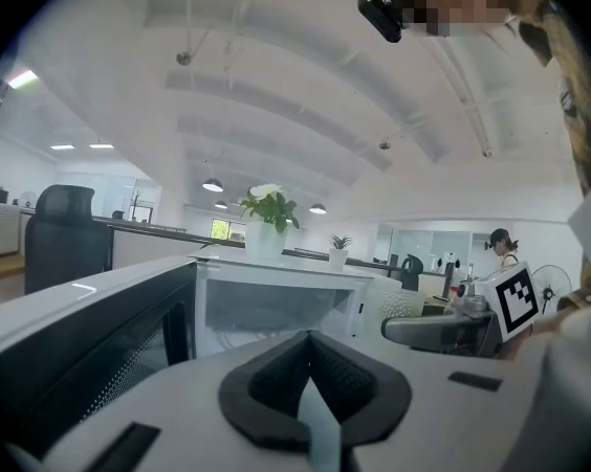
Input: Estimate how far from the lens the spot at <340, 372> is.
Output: 0.06m
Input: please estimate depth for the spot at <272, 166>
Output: 4.59m
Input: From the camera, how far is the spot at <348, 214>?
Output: 4.81m
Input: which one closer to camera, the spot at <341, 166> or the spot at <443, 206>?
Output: the spot at <443, 206>
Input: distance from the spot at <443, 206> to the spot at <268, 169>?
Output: 4.70m
